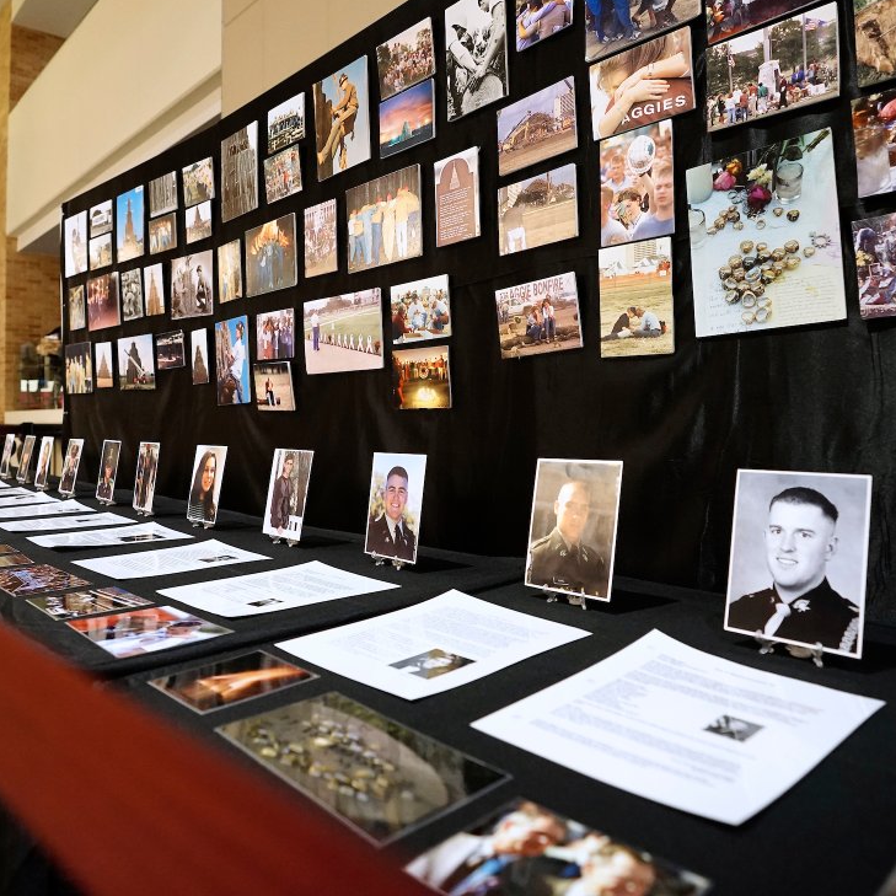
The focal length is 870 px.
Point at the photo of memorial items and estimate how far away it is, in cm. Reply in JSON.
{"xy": [360, 763], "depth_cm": 66.0}
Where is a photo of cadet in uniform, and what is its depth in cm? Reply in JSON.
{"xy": [800, 558], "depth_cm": 87.2}
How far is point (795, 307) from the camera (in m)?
1.041
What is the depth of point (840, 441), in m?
1.013
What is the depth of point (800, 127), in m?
1.046
